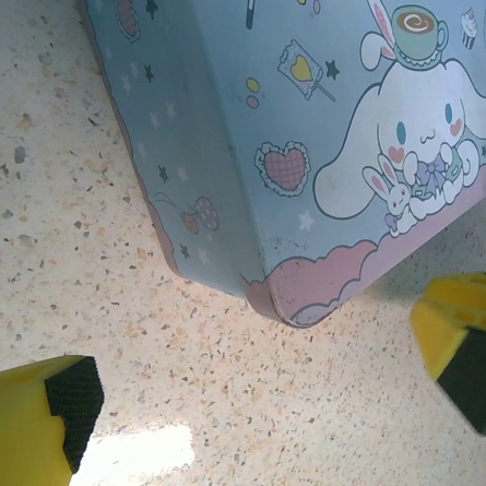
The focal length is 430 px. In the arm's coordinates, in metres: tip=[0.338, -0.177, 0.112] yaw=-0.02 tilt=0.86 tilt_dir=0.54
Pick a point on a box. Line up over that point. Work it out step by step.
Box: pixel (315, 111)
Going straight down, the gripper lands at: (126, 299)
Gap right in the image ≈ 0.029 m
Gap up in the image ≈ 0.066 m
Image right, in the arm's axes = (cos(yaw), sin(yaw)) = (cos(-0.02), sin(-0.02)) = (1.000, -0.020)
Image up, in the arm's axes = (-sin(yaw), cos(yaw)) = (0.020, 1.000)
Move = gap right × image right + gap up × image up = 0.029 × (1.000, -0.020) + 0.066 × (0.020, 1.000) = (0.030, 0.065) m
Target = tip + move = (0.338, -0.177) + (0.030, 0.065) = (0.368, -0.112) m
Distance to move = √(0.030² + 0.065²) = 0.072 m
Lined up before the move (within 0.02 m)? 0.072 ≥ 0.02, so no
